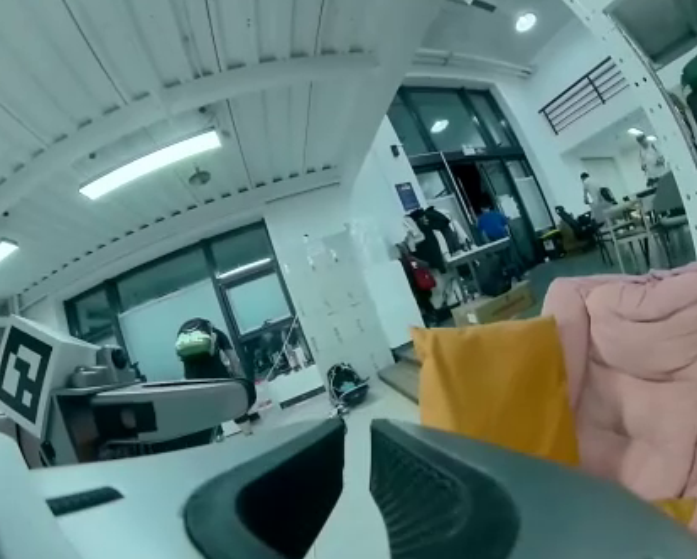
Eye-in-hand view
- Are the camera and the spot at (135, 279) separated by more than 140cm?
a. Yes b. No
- a
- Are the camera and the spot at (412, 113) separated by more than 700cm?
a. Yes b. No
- b
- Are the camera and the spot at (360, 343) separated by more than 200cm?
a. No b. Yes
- b
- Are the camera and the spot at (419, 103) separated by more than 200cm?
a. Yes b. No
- a
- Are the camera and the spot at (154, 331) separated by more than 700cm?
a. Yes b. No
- b
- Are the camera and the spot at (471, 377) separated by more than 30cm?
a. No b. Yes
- b
